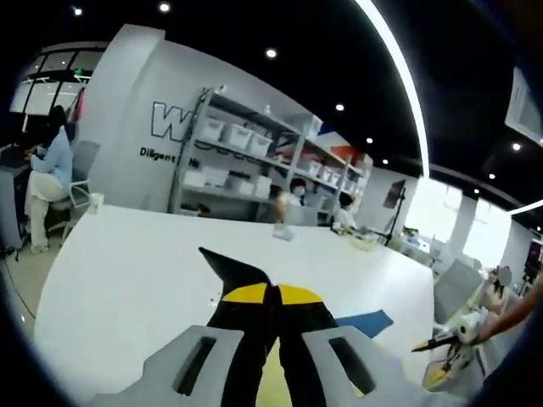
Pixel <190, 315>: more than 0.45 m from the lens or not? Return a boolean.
false
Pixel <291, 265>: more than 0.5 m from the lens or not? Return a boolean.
true
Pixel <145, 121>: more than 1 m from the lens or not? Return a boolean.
true
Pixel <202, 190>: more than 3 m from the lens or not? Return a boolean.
false
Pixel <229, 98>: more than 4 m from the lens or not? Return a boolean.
false
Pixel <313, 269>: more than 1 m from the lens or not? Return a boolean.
false
